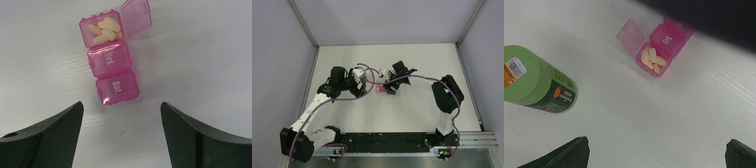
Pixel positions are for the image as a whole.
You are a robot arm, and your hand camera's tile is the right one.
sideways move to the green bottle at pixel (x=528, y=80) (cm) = 10.8 to the left
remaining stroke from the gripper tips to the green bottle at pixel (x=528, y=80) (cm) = 7.3
